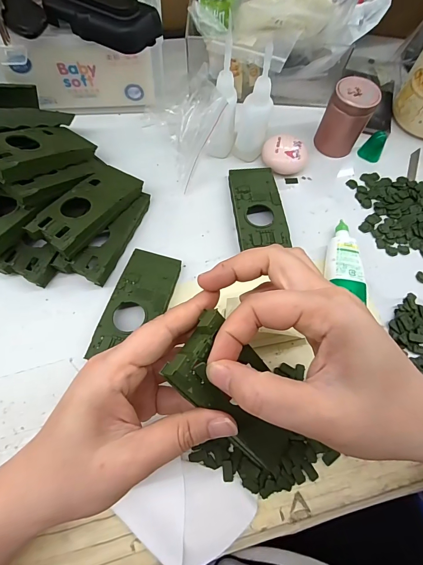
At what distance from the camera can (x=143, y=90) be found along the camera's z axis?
357 mm

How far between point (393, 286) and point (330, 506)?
0.193 m

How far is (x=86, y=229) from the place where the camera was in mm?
271

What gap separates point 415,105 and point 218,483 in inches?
16.58

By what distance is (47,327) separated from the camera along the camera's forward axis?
0.272m

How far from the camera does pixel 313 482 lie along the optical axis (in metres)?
0.233

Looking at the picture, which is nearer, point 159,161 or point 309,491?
point 309,491

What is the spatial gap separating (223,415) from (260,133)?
0.286 m

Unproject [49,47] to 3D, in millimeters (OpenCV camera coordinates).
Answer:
(-155, -225, 305)

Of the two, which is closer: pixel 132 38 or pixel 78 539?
pixel 78 539

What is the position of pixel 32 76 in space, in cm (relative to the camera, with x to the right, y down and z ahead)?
(-18.6, -21.4, 33.1)

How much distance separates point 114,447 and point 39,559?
0.125 meters

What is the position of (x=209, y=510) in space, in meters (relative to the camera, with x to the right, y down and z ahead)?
(-0.001, 0.161, 0.224)

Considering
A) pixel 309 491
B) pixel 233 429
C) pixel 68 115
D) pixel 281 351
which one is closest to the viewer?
pixel 233 429

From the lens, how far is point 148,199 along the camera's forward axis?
31.8 centimetres

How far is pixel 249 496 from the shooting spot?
0.741 ft

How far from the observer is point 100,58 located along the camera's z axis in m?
0.319

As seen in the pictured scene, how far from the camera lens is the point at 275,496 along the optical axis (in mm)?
229

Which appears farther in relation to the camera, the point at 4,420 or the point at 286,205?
the point at 286,205

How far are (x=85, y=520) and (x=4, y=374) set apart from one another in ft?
0.417

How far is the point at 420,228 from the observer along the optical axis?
1.054ft

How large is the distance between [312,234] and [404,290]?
9.9 cm

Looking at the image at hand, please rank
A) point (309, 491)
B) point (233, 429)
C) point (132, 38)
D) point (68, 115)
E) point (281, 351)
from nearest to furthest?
point (233, 429) → point (281, 351) → point (309, 491) → point (132, 38) → point (68, 115)
